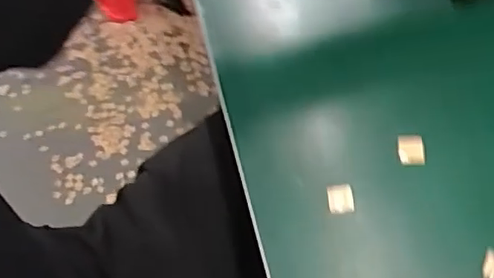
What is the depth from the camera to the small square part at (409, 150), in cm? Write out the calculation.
Edges: (411, 134), (411, 165)
True span across the view ≈ 2.1 cm
Span in the image = 165 - 134 = 31 px
Focal length ≈ 590 px
Depth = focal length × true span / span in the image = 590 × 2.1 / 31 = 40.0 cm
